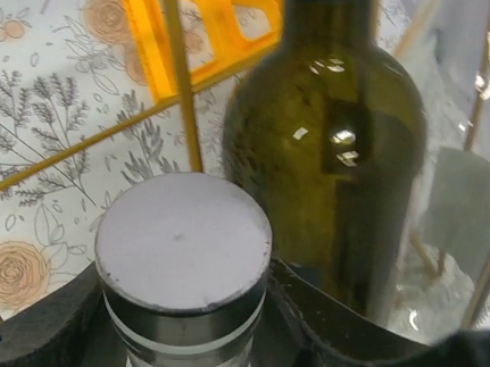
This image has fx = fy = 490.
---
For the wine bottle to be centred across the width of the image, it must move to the left.
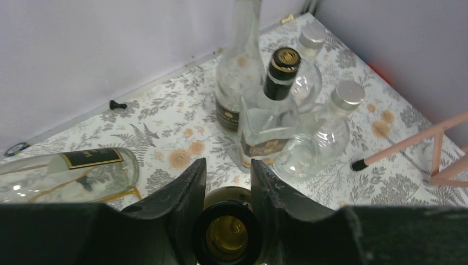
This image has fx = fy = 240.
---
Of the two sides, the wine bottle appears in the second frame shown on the left.
